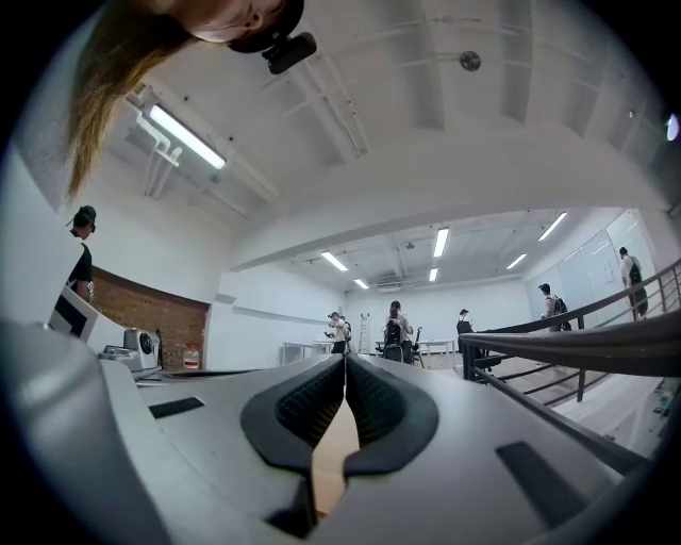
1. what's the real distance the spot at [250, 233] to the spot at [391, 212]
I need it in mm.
2506
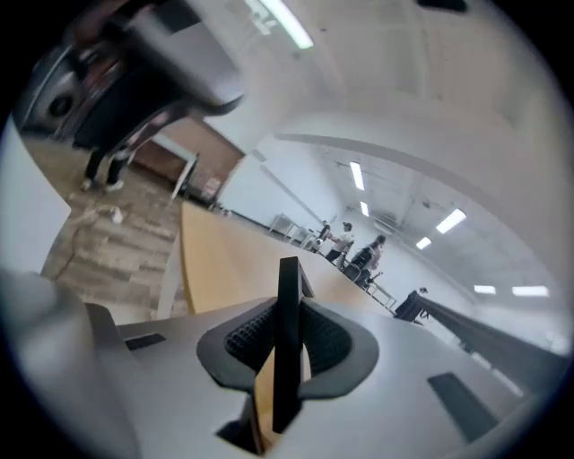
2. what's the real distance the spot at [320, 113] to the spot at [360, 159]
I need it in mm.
1967
